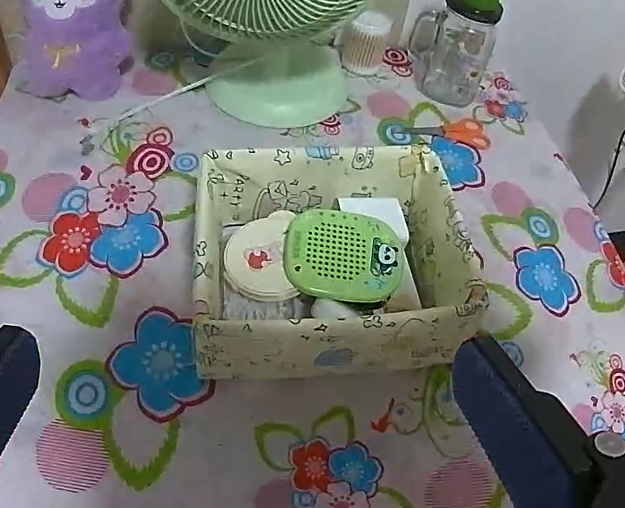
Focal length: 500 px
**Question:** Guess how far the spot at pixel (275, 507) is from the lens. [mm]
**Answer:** ~326 millimeters.

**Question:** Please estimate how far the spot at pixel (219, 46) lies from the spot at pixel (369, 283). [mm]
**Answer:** ~415 millimeters.

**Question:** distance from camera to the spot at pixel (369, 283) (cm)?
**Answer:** ~37.2 centimeters.

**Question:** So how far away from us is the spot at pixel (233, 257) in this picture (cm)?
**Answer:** ~38.4 centimeters.

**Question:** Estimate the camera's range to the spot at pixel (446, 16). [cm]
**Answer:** ~53.1 centimeters.

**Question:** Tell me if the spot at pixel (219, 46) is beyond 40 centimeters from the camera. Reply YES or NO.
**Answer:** YES.

